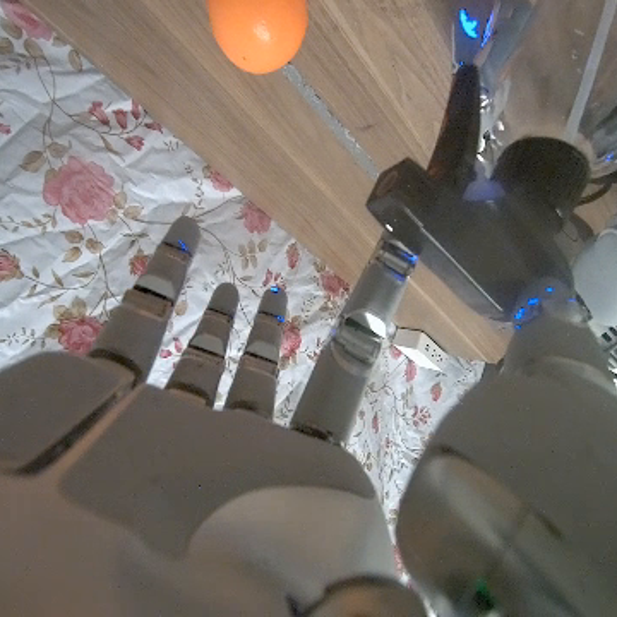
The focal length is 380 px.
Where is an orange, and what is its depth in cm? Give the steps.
Position in the image: (259, 26)
Edge pixels: (215, 36), (302, 36)
Span in pixels = 302 − 215 = 87 px
Physical span ≈ 6.3 cm
Depth = focal length × physical span / span in pixels = 380 × 6.3 / 87 = 27.5 cm
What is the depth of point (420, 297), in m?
0.72
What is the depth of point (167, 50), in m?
0.41
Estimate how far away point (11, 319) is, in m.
0.46
